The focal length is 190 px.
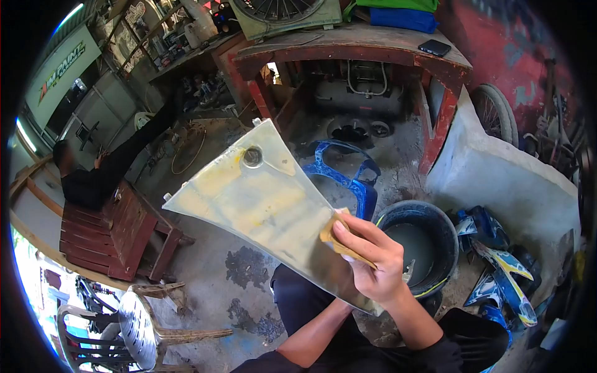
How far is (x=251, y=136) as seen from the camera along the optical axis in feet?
0.461

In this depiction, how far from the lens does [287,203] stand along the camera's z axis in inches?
6.49

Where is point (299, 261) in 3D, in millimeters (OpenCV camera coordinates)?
(-2, 68, 181)

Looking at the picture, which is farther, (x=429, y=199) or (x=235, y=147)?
(x=429, y=199)

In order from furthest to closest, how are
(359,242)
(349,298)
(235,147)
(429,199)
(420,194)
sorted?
(420,194), (429,199), (349,298), (359,242), (235,147)

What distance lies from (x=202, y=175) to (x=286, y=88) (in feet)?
3.723

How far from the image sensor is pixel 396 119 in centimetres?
92.0

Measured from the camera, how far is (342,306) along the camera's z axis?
0.288 meters

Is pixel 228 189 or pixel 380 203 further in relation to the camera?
pixel 380 203

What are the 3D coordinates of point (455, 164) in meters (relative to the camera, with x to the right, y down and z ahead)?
(0.510, -0.093, 0.482)

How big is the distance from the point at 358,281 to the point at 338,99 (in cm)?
96.7

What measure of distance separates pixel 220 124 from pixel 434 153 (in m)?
1.590

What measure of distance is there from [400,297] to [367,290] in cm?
6.4

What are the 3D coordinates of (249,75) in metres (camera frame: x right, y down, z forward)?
(-0.200, -0.447, 0.614)

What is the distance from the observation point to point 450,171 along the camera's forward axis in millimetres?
530

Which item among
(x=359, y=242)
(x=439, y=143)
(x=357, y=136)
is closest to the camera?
(x=359, y=242)

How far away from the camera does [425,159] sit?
70.6 centimetres

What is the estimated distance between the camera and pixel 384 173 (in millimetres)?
922

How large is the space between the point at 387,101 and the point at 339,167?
1.475 ft

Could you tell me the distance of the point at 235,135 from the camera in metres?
1.389

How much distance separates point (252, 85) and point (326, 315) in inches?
31.36

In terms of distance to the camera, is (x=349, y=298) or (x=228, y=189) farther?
(x=349, y=298)

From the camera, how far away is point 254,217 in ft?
0.504
